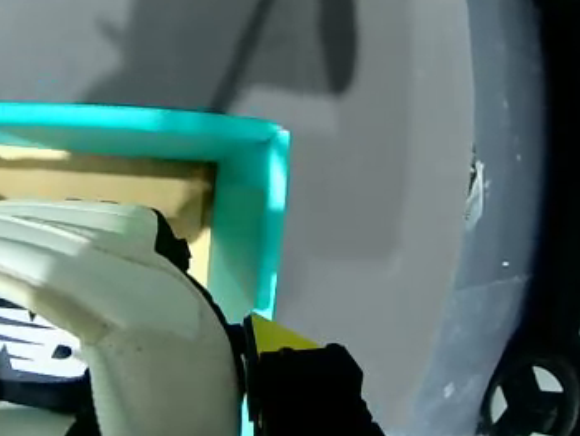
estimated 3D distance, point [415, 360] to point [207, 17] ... 43.1 cm
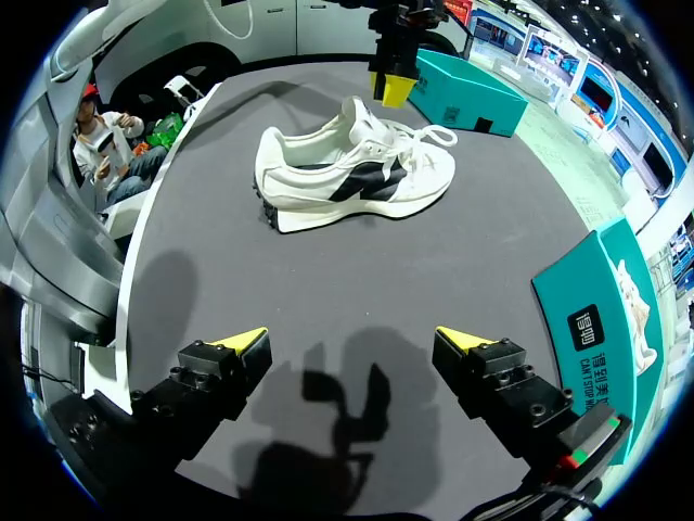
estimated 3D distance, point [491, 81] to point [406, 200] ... 62.5 cm
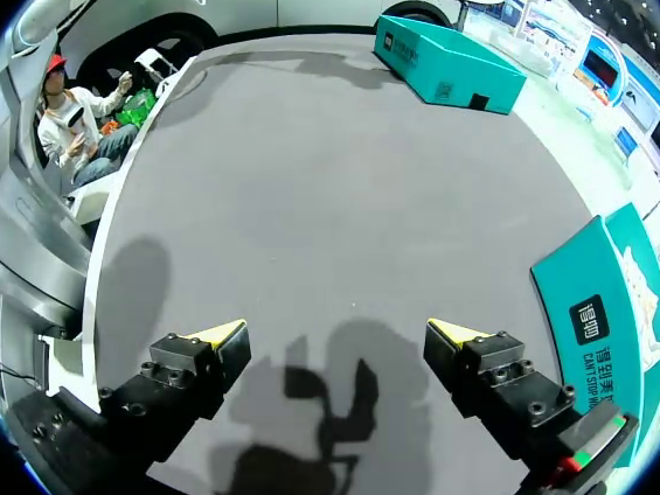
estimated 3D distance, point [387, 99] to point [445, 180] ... 23.9 cm
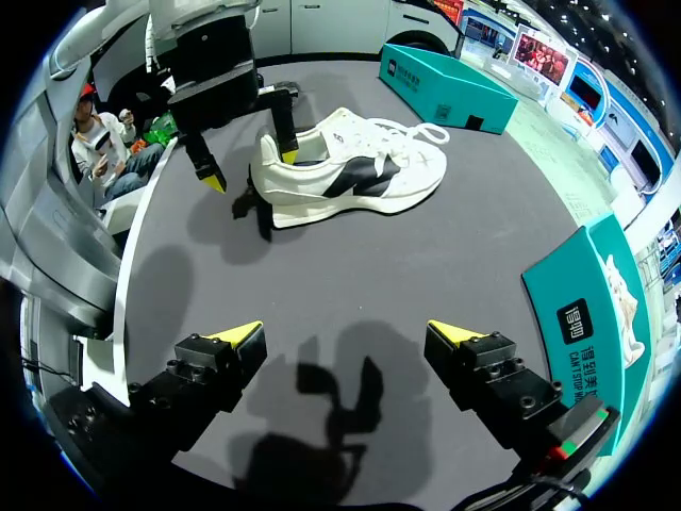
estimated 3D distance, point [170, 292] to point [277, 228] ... 17.9 cm
